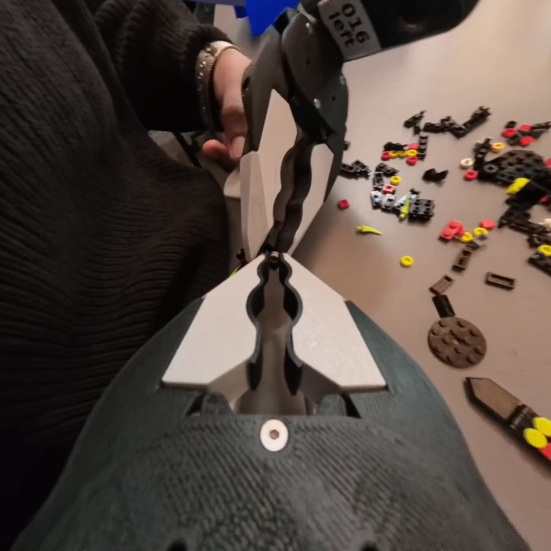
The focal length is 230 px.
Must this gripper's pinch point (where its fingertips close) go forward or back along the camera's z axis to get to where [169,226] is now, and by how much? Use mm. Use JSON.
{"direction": "forward", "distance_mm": 43}

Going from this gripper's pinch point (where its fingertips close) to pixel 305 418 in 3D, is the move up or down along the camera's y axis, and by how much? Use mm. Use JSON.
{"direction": "down", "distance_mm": 47}

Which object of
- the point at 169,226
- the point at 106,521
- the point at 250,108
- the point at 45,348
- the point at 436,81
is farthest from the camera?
the point at 436,81

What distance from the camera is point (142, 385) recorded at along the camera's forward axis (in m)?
0.063

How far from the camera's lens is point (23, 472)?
0.344 ft

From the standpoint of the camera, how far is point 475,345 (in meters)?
0.149

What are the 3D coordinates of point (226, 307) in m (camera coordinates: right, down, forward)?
(-0.019, 0.013, 0.090)

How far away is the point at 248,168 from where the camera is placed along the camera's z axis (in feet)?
0.448

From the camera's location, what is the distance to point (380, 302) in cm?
17.6

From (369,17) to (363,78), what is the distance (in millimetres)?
191

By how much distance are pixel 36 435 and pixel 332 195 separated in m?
0.257

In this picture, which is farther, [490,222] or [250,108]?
[490,222]

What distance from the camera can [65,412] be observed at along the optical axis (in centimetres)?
11.6

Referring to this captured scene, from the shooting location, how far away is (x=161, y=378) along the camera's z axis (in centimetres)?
6.5

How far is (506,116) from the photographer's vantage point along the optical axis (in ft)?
0.720

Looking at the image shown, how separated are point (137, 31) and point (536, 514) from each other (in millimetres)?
453

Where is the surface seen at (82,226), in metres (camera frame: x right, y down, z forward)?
(-0.113, -0.029, 0.135)

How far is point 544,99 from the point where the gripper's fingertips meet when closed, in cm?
30.0

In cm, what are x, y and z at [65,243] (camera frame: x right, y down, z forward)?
(-11.1, -1.7, 12.2)

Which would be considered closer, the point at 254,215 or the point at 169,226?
the point at 254,215

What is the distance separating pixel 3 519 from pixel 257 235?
18.8cm

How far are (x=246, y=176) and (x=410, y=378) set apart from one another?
128 mm

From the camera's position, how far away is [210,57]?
21.6 cm

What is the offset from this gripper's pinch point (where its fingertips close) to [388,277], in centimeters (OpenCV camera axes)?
(8.9, 1.6, 3.0)

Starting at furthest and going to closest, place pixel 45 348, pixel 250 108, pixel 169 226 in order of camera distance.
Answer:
1. pixel 169 226
2. pixel 250 108
3. pixel 45 348

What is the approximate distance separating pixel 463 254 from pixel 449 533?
0.187 metres

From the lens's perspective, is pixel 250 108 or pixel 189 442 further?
pixel 250 108
